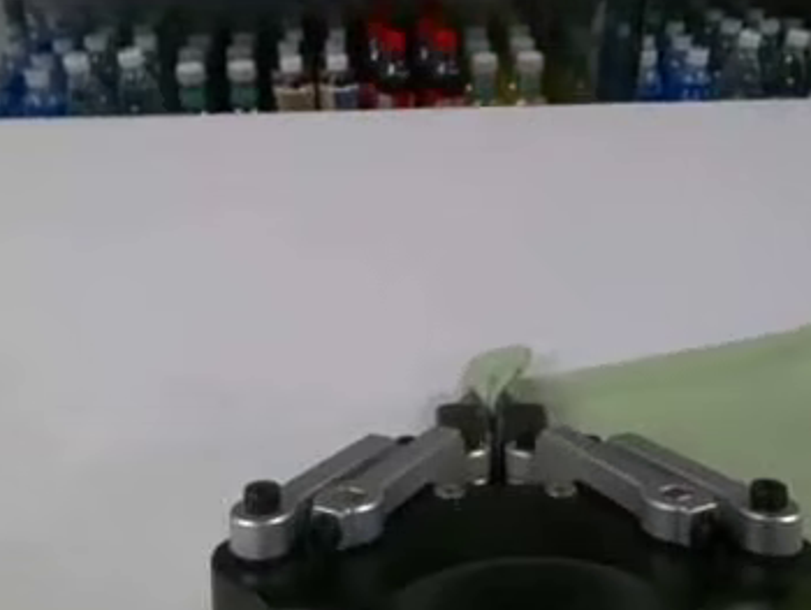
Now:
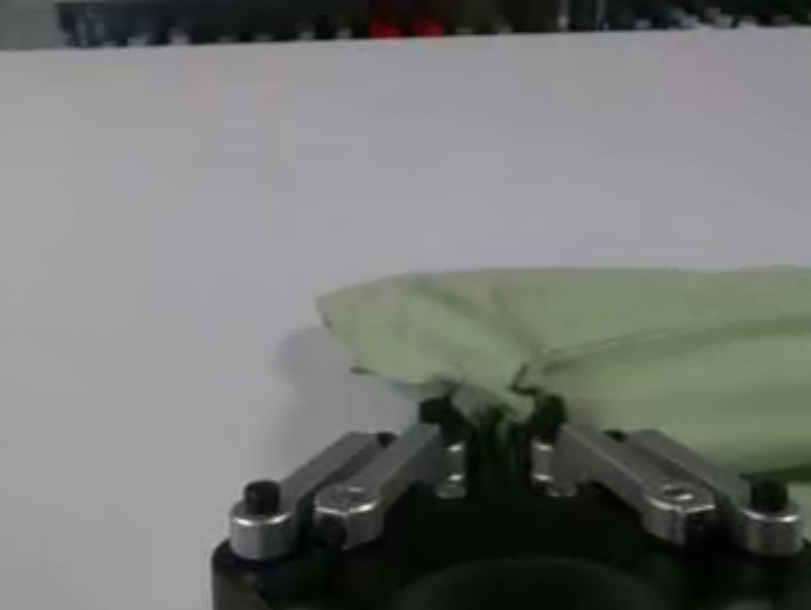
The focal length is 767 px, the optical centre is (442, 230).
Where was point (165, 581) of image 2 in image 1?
out of view
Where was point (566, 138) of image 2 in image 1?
[767, 327]
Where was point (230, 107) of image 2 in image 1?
[213, 249]
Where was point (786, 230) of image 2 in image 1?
out of view
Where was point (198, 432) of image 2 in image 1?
out of view
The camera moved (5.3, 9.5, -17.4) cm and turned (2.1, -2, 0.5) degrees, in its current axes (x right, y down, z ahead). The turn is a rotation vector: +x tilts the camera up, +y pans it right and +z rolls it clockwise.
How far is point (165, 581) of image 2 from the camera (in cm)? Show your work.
In image 1: out of view, so can't triangulate
Estimated depth ≈ 20.1 cm
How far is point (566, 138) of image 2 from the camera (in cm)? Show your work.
In image 1: (767, 327)
Lens distortion: small
With the camera's turn undone = (767, 327) rotated by (-2.1, 2, -0.5) degrees = (802, 354)
Parallax in x = 802 − 566 = 236 px
Pixels from centre = 802 − 442 = 360 px
Depth = (focal length × move right − pixels from centre × move ahead) / parallax = (767 × 5.3 − 360 × (-17.4)) / 236 = (4065.1 − (-6264)) / 236 = 10329.1 / 236 = 43.8 cm
